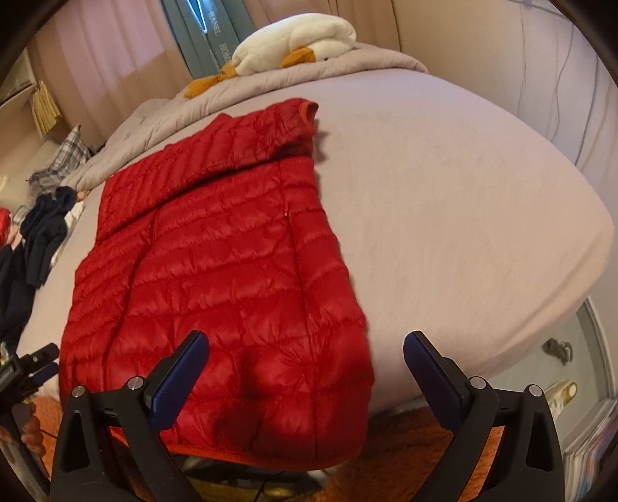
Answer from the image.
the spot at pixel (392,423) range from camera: 12.2 centimetres
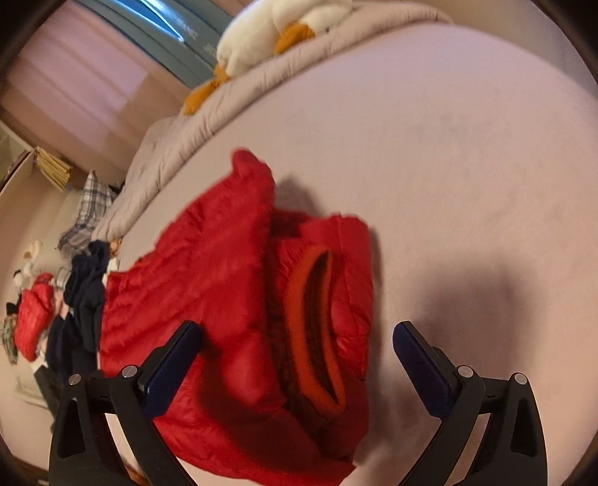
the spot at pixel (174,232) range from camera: 20.5 centimetres
